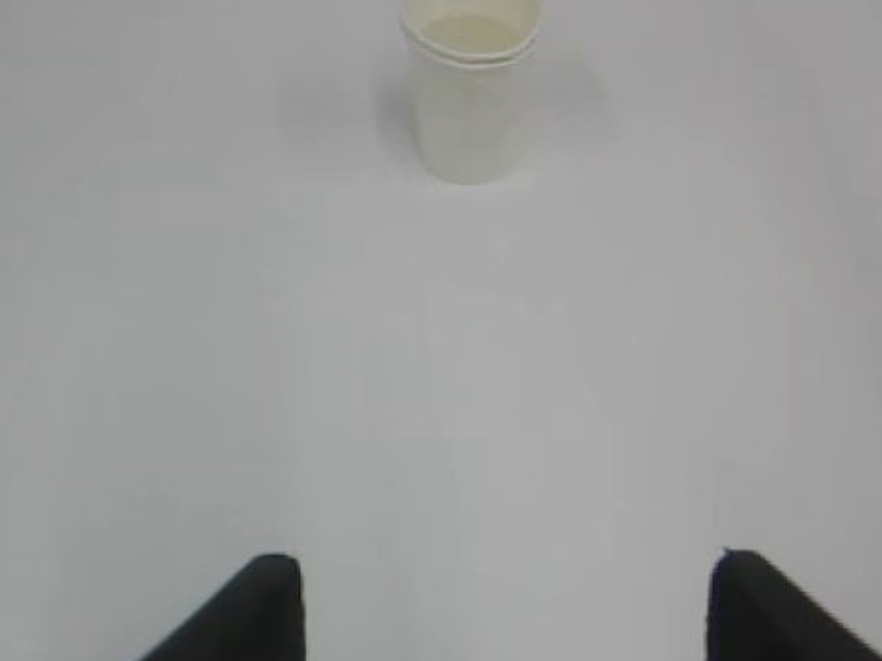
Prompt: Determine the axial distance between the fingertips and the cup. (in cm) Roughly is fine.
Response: Around 42 cm

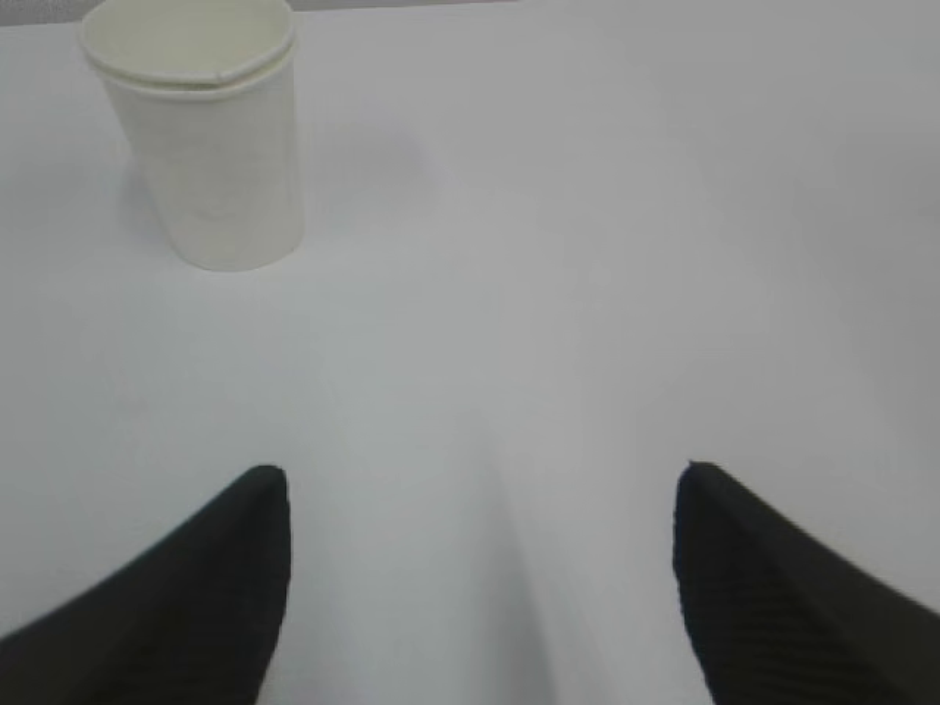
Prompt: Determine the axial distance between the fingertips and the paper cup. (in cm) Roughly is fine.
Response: Around 13 cm

